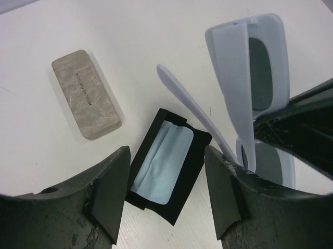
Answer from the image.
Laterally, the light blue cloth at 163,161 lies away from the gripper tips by 0.3in to the left.
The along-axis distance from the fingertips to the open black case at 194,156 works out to 3.8in.
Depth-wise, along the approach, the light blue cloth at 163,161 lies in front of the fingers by 3.6in.
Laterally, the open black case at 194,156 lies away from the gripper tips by 1.8in to the right.
